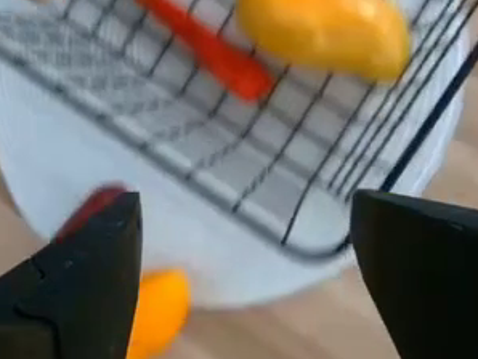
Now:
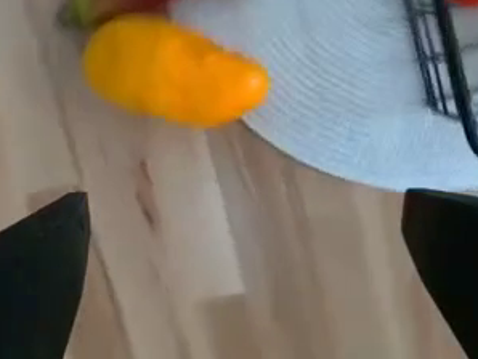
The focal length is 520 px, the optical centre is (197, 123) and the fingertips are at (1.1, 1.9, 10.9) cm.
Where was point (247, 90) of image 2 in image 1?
[172, 292]
